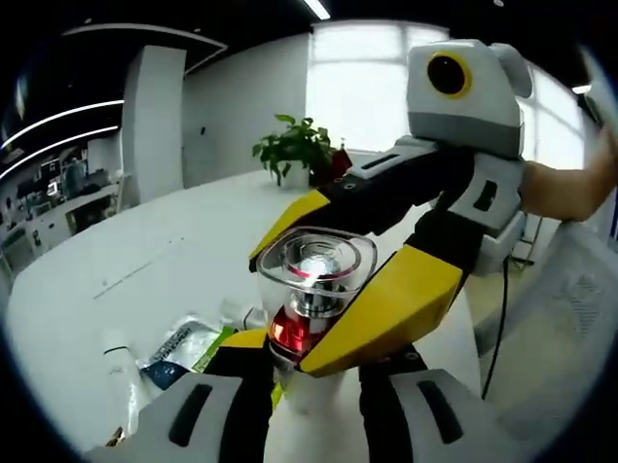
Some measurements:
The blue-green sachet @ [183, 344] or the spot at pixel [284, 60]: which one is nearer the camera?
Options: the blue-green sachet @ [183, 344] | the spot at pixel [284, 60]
the blue-green sachet @ [183, 344]
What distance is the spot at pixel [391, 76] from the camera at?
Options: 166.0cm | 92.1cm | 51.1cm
166.0cm
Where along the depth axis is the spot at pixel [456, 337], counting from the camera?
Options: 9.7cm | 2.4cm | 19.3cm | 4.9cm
19.3cm
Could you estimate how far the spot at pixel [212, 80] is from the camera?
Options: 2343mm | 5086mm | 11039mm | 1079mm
2343mm
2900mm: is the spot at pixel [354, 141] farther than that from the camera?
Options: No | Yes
No
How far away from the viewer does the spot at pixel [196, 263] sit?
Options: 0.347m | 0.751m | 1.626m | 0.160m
0.347m
